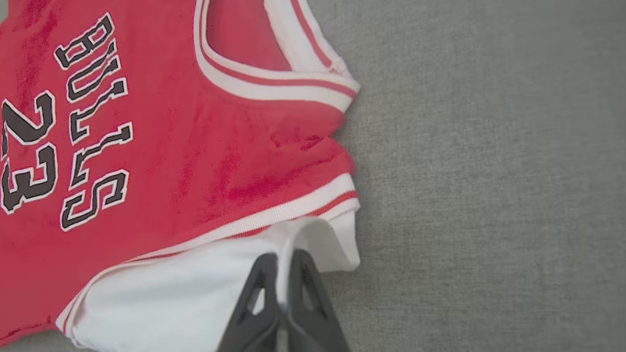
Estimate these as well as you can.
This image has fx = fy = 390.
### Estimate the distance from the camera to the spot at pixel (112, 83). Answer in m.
0.248 m

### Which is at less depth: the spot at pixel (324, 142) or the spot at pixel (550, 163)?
the spot at pixel (550, 163)

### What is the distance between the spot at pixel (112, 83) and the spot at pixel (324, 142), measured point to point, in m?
0.164 m

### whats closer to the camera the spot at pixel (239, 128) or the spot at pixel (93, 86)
the spot at pixel (239, 128)

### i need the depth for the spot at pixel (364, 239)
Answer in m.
0.164 m

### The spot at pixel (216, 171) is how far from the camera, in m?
0.194 m

